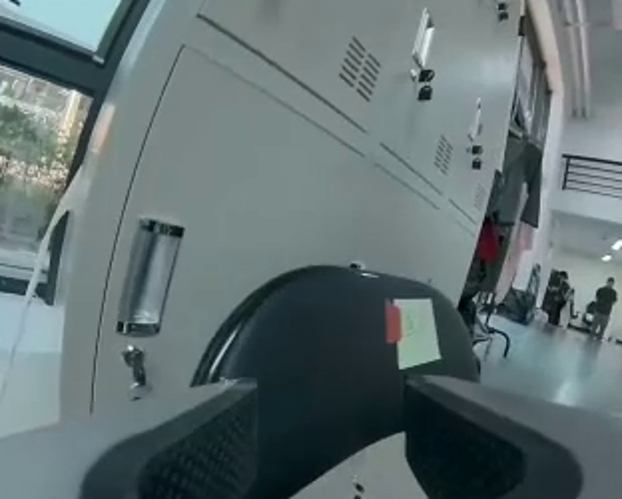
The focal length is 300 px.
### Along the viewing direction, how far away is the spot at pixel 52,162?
0.69 m

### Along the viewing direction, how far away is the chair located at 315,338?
0.23 m

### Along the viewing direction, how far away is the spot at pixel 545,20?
3.05 m

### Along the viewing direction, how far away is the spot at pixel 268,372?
0.19 m

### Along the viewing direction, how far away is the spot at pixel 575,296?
5.50 m

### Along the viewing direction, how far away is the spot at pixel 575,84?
4.25 m

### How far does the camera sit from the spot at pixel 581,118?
4.90 m

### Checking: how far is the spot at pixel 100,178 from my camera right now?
0.20 m

